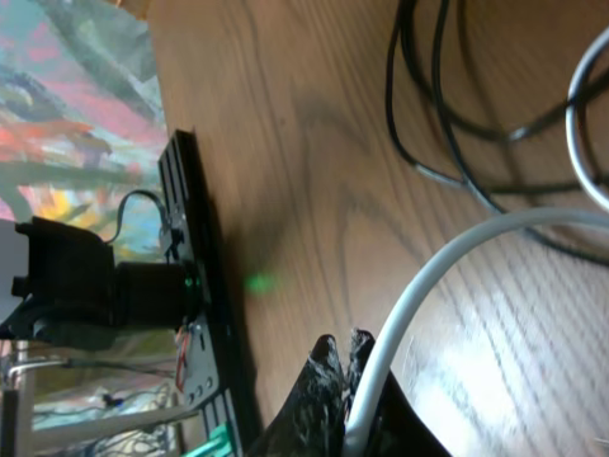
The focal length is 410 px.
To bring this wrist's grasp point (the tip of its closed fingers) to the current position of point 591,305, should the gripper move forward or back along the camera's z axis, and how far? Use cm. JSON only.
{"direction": "forward", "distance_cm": 6.8}

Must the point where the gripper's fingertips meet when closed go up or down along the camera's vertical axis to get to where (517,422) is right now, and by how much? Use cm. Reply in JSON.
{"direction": "down", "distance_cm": 5.4}

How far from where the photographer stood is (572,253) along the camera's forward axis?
6.70 inches

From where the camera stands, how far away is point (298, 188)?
1.076 ft

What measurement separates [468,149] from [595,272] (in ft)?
0.29

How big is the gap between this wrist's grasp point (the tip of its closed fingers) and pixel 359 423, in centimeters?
3.4

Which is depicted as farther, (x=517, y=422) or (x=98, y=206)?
(x=98, y=206)

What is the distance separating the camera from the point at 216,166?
44.5 cm

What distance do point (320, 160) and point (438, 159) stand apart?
4.09 inches

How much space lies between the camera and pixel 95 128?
3.002 feet

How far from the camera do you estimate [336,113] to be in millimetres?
301

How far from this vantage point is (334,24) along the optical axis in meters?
0.32

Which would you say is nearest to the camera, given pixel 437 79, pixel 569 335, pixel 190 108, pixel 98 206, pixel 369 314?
pixel 569 335

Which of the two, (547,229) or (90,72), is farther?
(90,72)

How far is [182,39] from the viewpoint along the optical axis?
569 mm

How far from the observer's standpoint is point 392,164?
25.5cm

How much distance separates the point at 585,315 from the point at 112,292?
32.6 cm

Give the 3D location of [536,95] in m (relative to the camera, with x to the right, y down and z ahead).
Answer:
(0.112, -0.064, 0.190)

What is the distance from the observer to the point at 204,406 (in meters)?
0.37

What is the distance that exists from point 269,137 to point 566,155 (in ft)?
0.82

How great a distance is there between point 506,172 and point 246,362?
26.5 cm

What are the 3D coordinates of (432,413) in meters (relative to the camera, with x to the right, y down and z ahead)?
(0.068, 0.099, 0.215)

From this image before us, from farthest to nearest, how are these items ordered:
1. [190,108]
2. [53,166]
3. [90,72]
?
[53,166] > [90,72] > [190,108]

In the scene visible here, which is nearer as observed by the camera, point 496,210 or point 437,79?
point 496,210

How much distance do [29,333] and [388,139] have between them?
273 millimetres

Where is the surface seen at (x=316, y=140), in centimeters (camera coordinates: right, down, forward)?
(1.0, -6.8, 31.7)

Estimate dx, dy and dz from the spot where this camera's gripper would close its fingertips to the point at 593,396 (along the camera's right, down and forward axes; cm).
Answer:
(11.1, 3.4, 6.4)
